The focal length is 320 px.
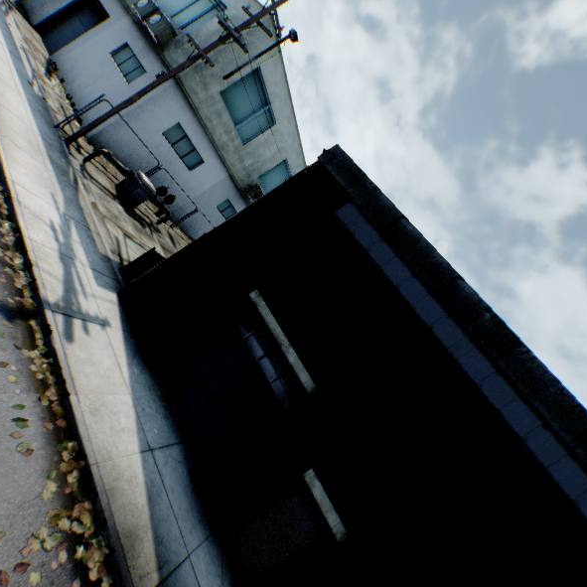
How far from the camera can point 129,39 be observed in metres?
15.8

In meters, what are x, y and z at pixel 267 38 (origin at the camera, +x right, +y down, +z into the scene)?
(-1.22, -11.82, 14.69)

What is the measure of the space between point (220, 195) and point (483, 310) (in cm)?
1841

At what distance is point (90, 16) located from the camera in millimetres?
17756

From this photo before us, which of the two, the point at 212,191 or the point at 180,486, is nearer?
the point at 180,486

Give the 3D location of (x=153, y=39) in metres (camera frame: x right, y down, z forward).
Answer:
(-6.77, -12.26, 15.21)

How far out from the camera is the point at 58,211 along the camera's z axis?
27.0 ft

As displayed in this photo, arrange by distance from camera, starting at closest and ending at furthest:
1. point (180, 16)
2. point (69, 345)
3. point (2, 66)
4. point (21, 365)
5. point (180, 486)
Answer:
point (21, 365), point (69, 345), point (180, 486), point (2, 66), point (180, 16)

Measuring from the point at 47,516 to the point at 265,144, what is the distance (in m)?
19.8

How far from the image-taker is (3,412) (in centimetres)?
421

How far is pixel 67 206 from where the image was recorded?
8.85 meters

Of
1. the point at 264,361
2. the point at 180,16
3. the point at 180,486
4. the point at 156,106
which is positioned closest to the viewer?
the point at 180,486

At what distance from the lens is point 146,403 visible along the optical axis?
269 inches

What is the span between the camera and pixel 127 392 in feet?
21.2

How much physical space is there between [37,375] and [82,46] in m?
19.6

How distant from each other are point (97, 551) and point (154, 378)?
12.5 feet

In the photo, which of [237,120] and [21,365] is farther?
[237,120]

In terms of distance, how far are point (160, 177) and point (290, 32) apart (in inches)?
382

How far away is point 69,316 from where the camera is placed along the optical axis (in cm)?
621

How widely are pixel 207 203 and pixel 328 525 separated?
19380mm

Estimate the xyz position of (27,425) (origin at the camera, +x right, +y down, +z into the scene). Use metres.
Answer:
(-3.72, 1.84, 4.38)

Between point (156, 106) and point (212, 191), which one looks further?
point (212, 191)

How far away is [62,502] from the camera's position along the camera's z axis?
422 centimetres
